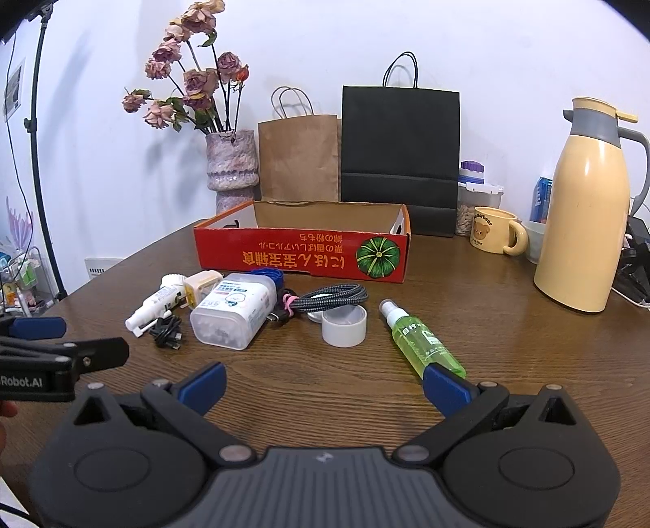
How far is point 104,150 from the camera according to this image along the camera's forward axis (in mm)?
807

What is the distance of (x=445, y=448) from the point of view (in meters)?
0.056

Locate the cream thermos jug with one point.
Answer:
(585, 211)

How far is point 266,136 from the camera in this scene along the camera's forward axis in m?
0.673

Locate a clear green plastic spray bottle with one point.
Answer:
(425, 341)

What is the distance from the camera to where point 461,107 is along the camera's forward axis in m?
0.579

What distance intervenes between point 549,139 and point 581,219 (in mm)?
457

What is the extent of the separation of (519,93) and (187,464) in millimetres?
877

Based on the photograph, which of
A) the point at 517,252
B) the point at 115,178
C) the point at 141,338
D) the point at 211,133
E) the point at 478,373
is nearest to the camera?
the point at 478,373

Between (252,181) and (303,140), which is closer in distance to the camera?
(303,140)

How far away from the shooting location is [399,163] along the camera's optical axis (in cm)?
58.1

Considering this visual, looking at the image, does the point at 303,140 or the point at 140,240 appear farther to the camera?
the point at 140,240

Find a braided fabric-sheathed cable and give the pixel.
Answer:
(329, 299)

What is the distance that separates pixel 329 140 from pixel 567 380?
25.66 inches

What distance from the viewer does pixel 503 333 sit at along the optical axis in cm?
29.6

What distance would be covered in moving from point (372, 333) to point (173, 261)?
0.410 m

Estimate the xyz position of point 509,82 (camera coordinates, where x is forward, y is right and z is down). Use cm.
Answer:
(51.0, 45.6, -52.6)

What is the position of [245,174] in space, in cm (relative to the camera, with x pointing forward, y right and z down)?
(67.4, -19.8, -28.7)

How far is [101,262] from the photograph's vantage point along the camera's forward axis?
1.040 m

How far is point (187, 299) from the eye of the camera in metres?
0.342
